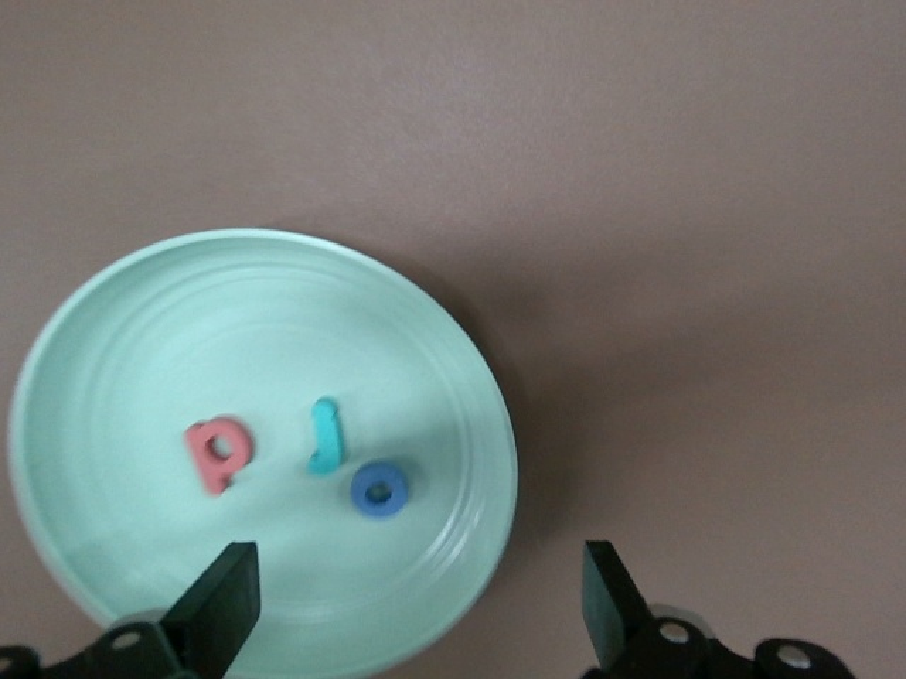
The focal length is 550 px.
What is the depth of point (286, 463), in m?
0.23
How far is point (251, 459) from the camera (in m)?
0.23
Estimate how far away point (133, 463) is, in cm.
23.0
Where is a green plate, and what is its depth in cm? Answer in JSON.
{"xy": [113, 327], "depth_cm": 21.1}
